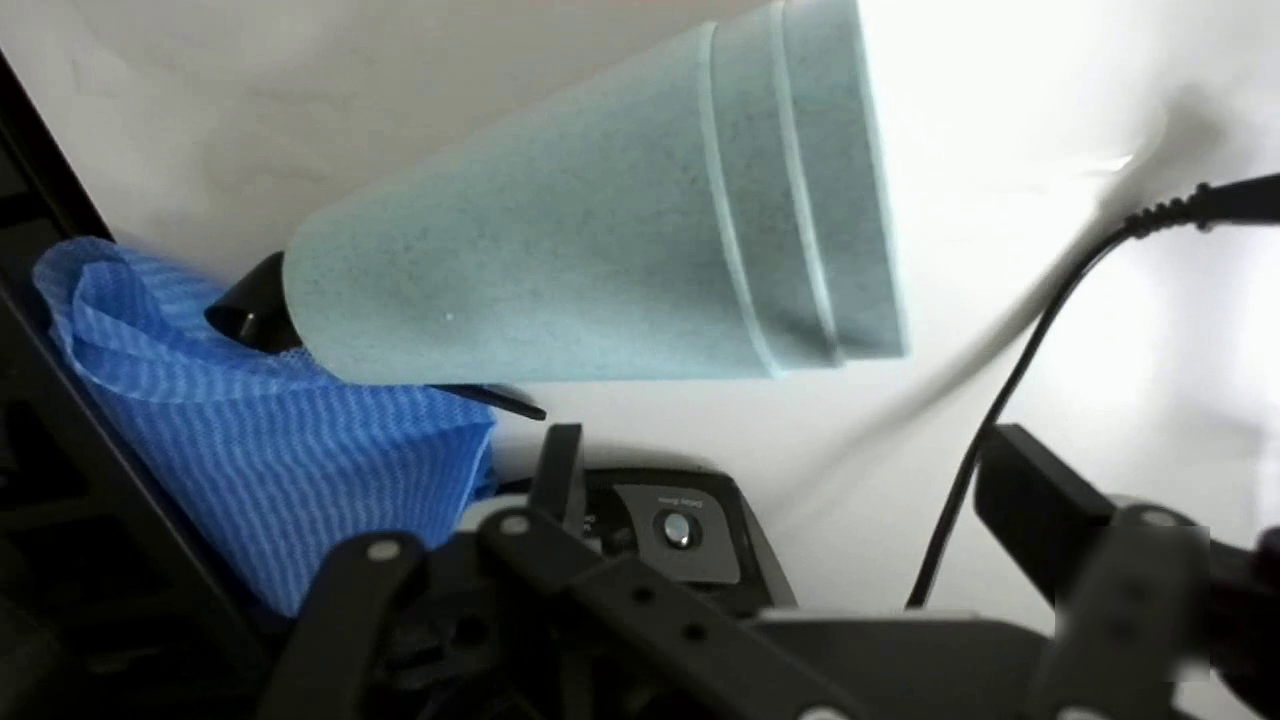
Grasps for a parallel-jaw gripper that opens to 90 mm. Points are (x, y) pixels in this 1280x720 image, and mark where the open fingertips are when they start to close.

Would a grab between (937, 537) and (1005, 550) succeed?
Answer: No

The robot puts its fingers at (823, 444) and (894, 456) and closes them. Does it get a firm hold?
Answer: No

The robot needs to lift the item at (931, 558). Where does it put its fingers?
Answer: [[887, 518], [957, 531]]

